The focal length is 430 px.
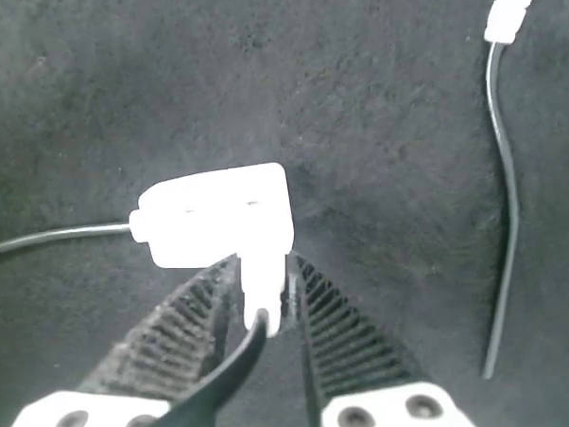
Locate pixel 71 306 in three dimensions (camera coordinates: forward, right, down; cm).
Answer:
(17.1, -8.4, 3.7)

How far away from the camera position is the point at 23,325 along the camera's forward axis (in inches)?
6.84

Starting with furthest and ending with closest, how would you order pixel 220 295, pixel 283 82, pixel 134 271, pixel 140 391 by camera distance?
pixel 134 271
pixel 283 82
pixel 220 295
pixel 140 391

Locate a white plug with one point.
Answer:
(217, 218)

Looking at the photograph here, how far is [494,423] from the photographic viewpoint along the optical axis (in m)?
0.184

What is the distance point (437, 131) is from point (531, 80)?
0.034 meters

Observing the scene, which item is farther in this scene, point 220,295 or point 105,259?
point 105,259

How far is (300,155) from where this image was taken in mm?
153

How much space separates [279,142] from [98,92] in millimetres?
64

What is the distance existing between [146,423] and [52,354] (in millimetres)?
128

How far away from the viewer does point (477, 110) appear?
5.80 inches

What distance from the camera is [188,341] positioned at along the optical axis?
9.2 centimetres

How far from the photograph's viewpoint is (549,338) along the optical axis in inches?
6.78

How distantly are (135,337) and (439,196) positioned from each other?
11.3 cm

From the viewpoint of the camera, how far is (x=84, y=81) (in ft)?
0.481

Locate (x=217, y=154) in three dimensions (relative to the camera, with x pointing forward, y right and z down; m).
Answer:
(0.153, -0.024, -0.021)

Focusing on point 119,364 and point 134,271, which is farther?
point 134,271

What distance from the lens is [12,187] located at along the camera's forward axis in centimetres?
15.8
